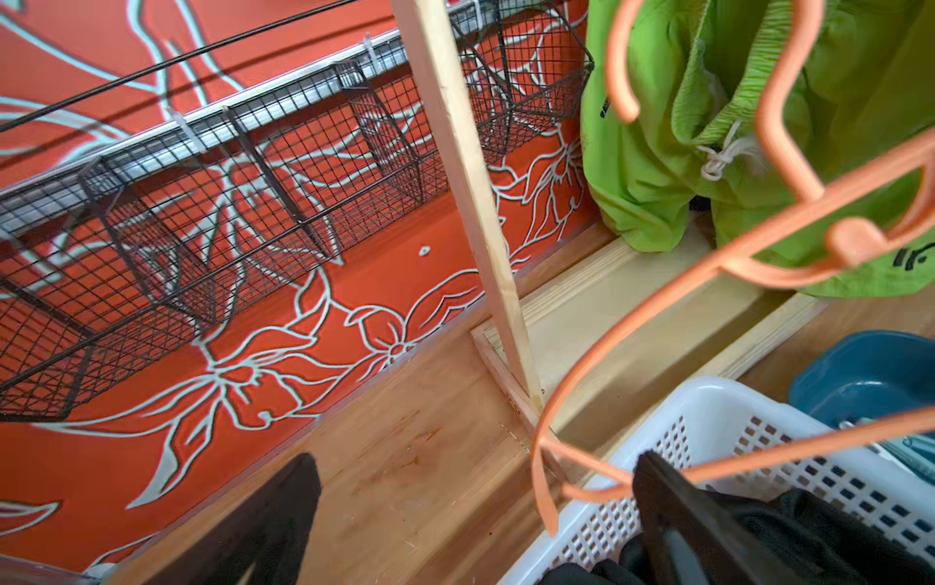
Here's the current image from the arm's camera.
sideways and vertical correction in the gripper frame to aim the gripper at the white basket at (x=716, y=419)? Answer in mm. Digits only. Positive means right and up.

[224, -153]

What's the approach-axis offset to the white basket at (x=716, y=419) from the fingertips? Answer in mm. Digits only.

153

